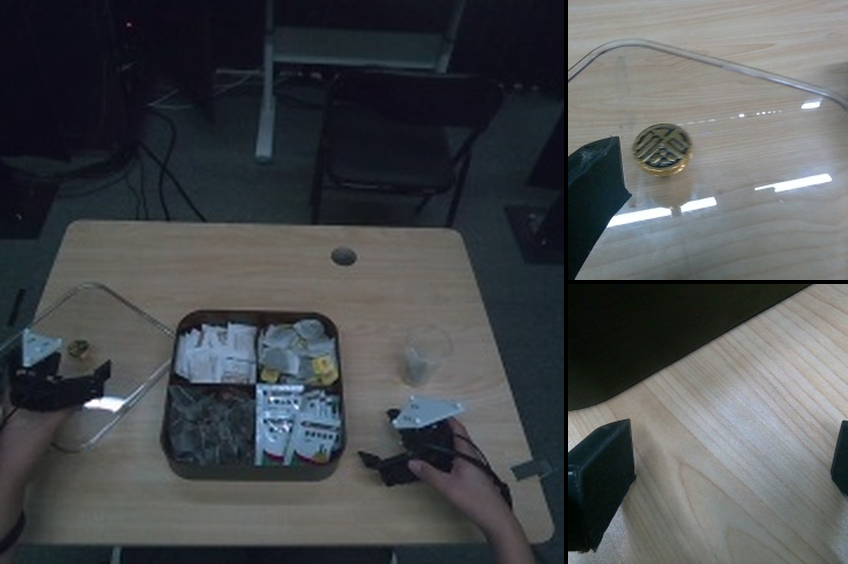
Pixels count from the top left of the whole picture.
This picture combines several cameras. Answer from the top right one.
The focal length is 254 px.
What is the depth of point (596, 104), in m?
0.204
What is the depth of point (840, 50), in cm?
26.4
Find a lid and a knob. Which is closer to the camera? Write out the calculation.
Lid: at (748, 88), depth ≈ 22.3 cm
Knob: at (661, 147), depth ≈ 14.2 cm
Compare the depths: 14.2 < 22.3
Closer to the camera: knob
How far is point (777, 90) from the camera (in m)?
0.223
